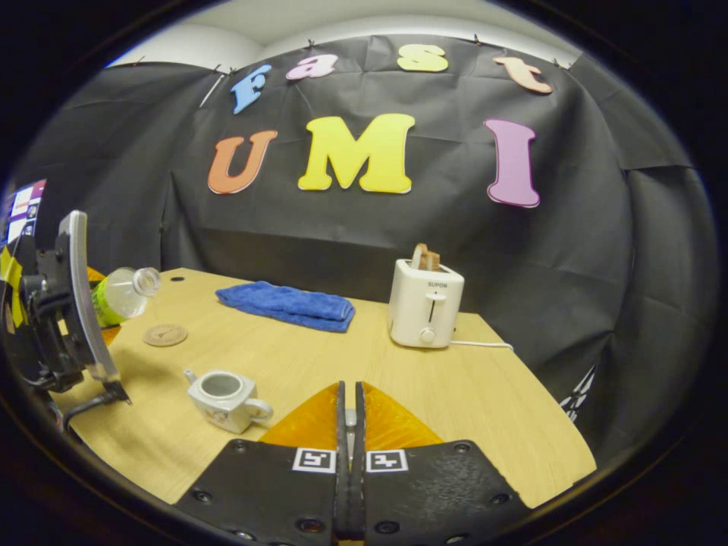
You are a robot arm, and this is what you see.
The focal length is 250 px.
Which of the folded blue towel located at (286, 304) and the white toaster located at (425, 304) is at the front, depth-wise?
white toaster
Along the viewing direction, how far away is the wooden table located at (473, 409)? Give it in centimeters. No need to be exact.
26
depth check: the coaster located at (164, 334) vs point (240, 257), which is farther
point (240, 257)
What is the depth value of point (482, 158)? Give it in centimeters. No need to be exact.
53
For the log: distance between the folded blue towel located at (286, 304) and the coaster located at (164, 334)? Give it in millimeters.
304
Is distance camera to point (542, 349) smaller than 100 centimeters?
Yes.
